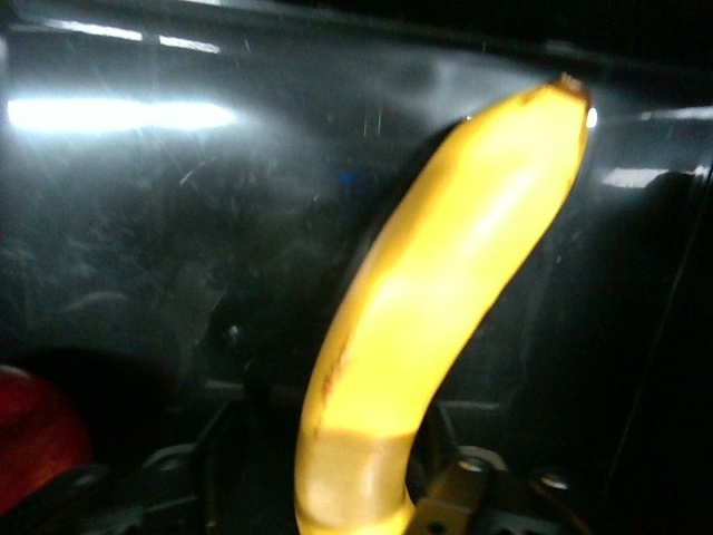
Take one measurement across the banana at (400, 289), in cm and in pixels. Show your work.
Physical size ≈ 3.6 cm
Endpoints: (358, 269), (477, 326)
Apparent size = √((477 - 358)² + (326 - 269)²) = 132 px
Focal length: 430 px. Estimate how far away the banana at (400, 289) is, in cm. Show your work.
Distance from the camera = focal length · physical size / apparent size = 430 · 3.6 / 132 = 11.7 cm
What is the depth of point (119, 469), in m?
0.17
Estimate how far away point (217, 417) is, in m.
0.14
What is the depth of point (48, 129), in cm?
13.8
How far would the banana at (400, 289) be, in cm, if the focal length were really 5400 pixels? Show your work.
Distance from the camera = focal length · physical size / apparent size = 5400 · 3.6 / 132 = 147.3 cm
